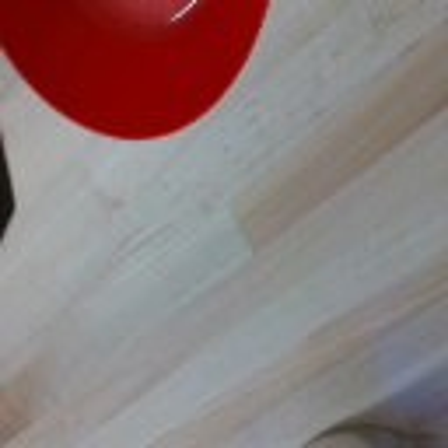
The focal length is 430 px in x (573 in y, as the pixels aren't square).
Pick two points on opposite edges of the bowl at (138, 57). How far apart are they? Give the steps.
True span ≈ 8.9 cm
Edge pixels: (19, 70), (239, 70)
Span in pixels = 239 - 19 = 220 px
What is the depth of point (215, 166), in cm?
23.9
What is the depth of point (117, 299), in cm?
27.9
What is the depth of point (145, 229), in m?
0.257
